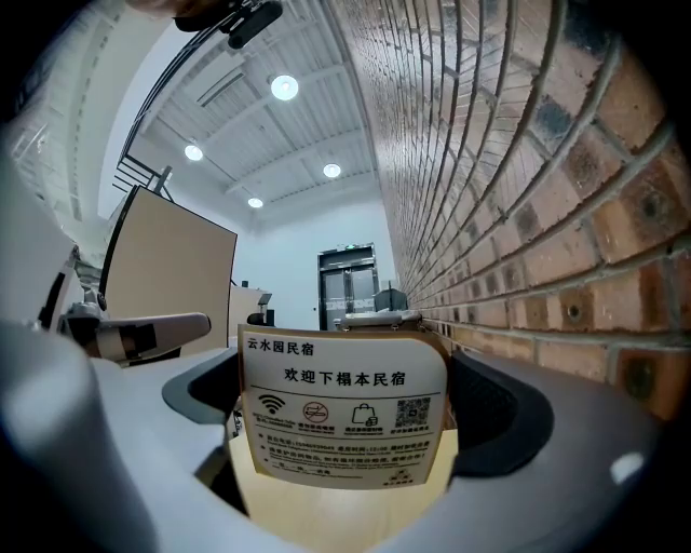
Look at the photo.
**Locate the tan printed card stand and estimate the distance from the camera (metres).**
(x=343, y=404), 0.07m

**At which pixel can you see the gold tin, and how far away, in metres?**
Not in the image.

